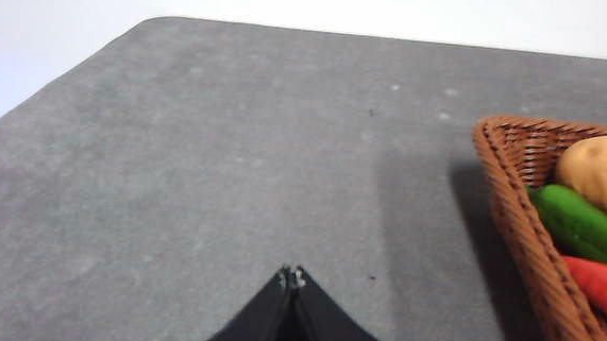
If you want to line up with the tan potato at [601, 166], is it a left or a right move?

Right, as far as I can tell.

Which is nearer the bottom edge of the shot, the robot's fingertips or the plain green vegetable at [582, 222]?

The robot's fingertips are closer to the bottom edge than the plain green vegetable at [582, 222].

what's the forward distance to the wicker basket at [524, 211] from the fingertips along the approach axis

Around 13.9 centimeters forward.

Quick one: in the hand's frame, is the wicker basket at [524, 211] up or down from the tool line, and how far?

It's 3.6 centimeters down.

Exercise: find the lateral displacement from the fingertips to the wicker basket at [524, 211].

Approximately 12.7 centimeters right.

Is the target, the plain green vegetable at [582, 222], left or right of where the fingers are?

I'd say right.

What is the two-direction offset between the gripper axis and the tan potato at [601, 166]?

It's 20.7 centimeters right and 3.1 centimeters down.

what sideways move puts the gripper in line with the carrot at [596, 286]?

It comes to 17.1 centimeters right.

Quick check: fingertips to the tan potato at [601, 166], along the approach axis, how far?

Approx. 20.5 centimeters.

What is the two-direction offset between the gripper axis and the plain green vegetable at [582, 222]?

Shift 18.4 centimeters right and 6.0 centimeters down.

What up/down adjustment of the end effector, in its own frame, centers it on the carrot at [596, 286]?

You'd move 7.9 centimeters down.

